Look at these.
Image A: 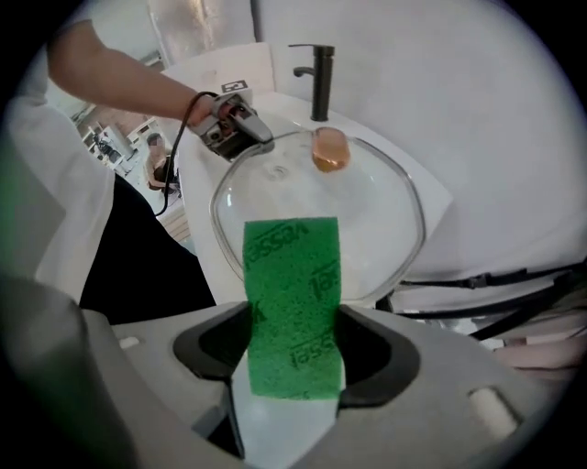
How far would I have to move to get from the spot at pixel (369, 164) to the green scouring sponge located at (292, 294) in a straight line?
About 25.0 centimetres.
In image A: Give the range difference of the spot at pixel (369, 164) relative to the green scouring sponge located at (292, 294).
About 11.6 centimetres.
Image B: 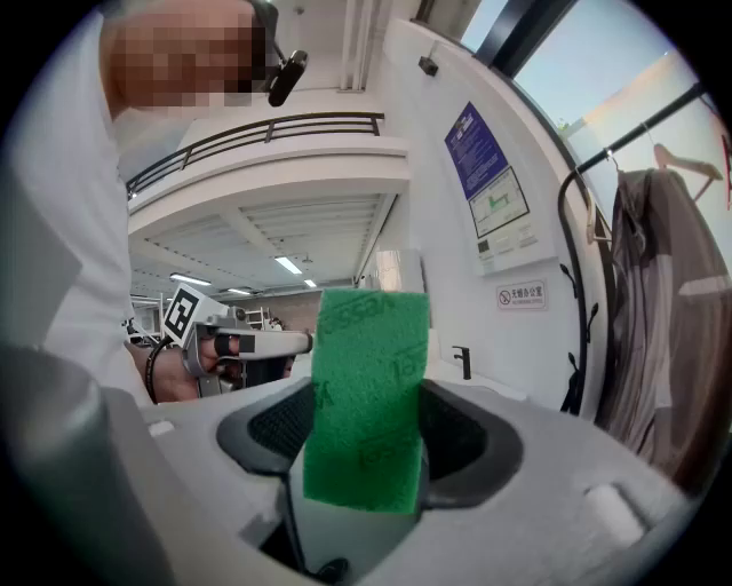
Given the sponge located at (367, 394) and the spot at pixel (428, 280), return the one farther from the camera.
The spot at pixel (428, 280).
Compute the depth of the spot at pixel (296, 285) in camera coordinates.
About 600.0 centimetres.
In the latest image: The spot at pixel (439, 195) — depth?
About 108.1 centimetres.
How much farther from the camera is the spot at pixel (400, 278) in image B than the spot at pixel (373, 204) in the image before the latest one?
120.7 centimetres.
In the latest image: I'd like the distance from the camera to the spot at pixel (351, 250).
About 392.8 centimetres.
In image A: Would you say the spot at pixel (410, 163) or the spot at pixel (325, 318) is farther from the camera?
The spot at pixel (410, 163).
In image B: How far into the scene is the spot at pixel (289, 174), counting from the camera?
About 132.1 centimetres.
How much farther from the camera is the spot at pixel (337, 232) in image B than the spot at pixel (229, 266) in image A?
289.7 centimetres.
